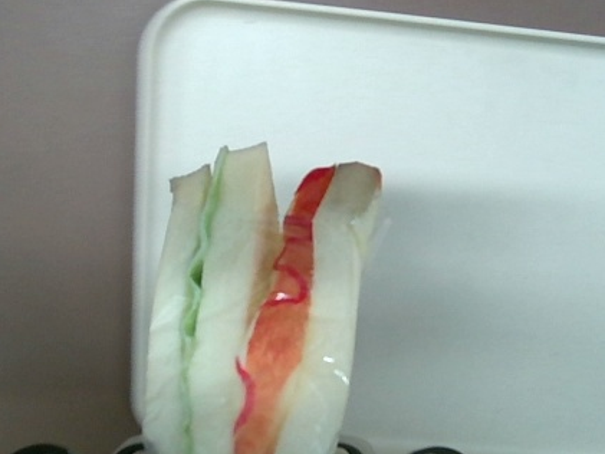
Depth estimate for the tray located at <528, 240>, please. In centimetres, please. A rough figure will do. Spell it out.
Thirty-three centimetres
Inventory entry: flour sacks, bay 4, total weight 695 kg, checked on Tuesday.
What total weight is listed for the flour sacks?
The listed total weight is 695 kg.
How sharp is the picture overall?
Slightly soft and grainy
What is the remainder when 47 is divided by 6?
Five
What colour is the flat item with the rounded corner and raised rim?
It is a pale cream or off-white colour.
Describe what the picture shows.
A white-bread sandwich with green and reddish fillings is seen from above on a light tray with a raised rim.
